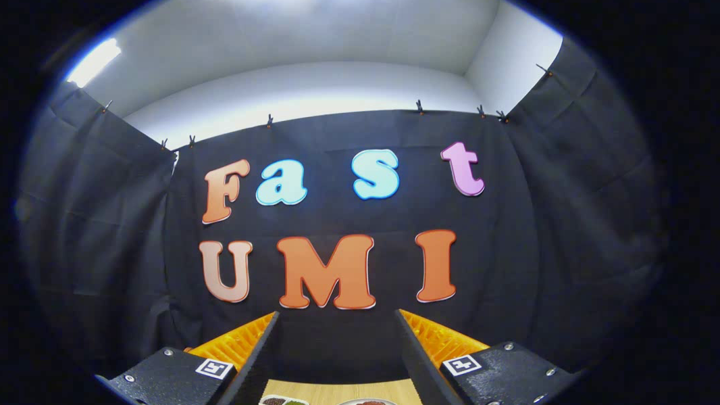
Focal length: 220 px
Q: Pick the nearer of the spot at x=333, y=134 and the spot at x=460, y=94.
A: the spot at x=333, y=134
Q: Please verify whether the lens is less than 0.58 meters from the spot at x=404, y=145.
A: no
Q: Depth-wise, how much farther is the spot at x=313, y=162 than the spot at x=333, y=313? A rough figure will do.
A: 0.19 meters
